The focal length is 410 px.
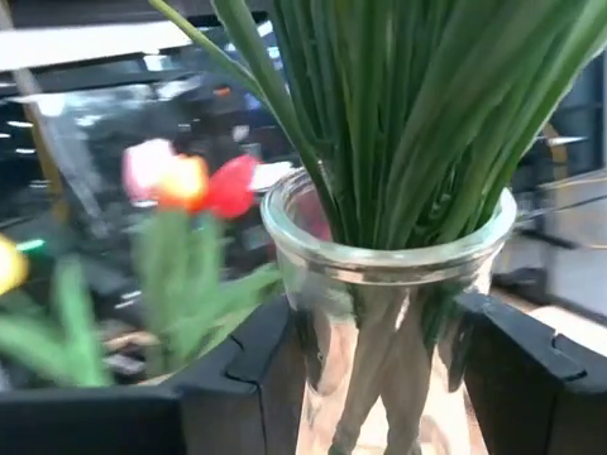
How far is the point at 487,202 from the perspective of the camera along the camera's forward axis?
0.07m

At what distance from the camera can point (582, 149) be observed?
11.355 ft

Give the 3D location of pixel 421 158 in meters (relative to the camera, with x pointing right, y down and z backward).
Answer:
(0.020, -0.012, -0.067)

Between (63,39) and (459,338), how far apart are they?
11.614 ft

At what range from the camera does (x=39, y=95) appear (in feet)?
9.66

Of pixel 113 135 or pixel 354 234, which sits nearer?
pixel 354 234

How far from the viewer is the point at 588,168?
350.9 centimetres

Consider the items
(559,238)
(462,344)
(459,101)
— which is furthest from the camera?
(559,238)

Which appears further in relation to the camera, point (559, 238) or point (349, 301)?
point (559, 238)

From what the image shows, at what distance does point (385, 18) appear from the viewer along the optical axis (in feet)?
0.20

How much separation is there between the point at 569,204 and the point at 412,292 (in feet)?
13.06

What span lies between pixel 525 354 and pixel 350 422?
1.60 inches

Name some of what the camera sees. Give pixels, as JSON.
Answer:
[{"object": "clear glass vase", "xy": [386, 273]}]

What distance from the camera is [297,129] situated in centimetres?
7.5

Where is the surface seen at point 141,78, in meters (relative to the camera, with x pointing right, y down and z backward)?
(-1.170, -1.082, -3.113)

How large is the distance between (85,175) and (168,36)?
1173 mm

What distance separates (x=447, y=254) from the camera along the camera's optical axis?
0.07 meters

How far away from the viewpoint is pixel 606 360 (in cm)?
6.0
